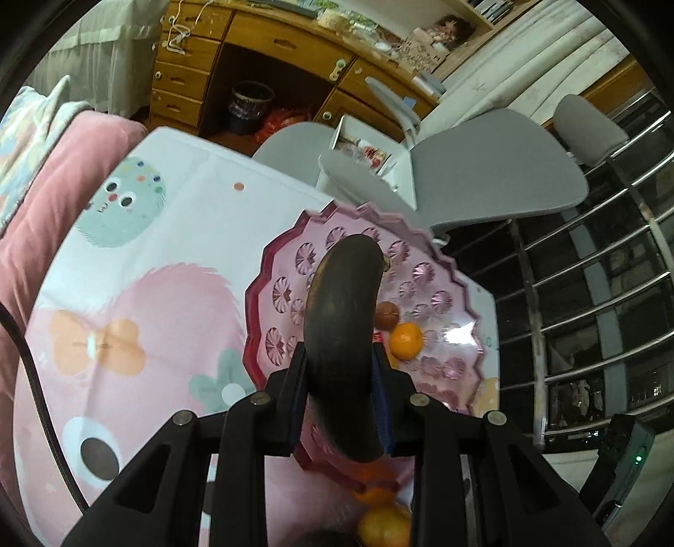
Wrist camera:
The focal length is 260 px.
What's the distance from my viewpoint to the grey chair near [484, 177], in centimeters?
46.9 cm
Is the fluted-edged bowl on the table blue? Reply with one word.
No
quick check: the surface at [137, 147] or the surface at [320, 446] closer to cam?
the surface at [320, 446]
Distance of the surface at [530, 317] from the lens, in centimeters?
48.3 cm
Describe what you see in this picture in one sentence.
A black gripper holds a dark, elongated, banana-shaped object over a pink scalloped bowl with small round fruit in it, on a table with a cartoon-patterned cover, with grey seating and a wooden desk in the background.
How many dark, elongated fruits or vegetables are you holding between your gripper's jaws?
You are holding one.
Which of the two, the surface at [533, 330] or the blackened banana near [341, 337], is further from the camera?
the surface at [533, 330]
